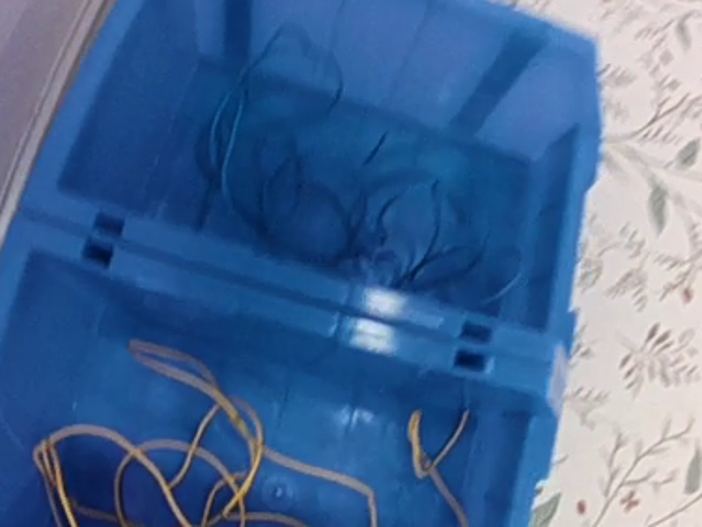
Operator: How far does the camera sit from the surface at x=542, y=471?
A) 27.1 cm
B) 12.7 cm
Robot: A)
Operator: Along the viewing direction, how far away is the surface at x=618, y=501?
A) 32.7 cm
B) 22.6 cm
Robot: A)
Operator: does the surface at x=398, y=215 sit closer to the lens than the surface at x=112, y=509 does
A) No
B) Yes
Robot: A)
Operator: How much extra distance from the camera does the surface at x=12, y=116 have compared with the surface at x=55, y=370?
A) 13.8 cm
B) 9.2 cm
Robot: B)
